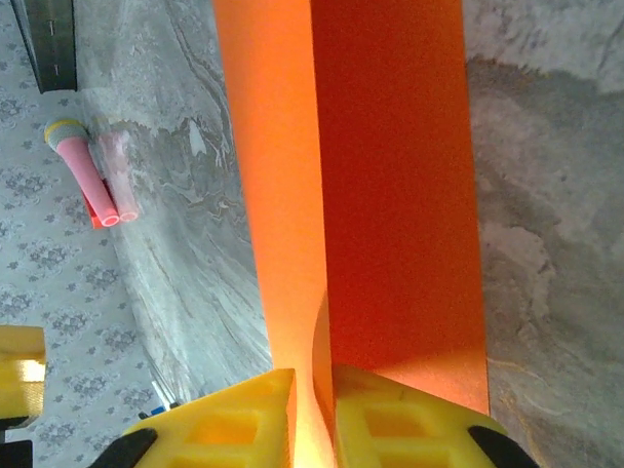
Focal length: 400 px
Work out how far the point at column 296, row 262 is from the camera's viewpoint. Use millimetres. 139 millimetres or so.
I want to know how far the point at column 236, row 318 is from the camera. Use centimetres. The point at column 236, row 318 sits about 22.2 centimetres away.
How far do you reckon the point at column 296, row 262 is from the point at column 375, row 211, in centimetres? 5.8 centimetres or so.
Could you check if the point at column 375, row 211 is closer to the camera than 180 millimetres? Yes
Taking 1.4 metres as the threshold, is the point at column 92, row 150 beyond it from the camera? No
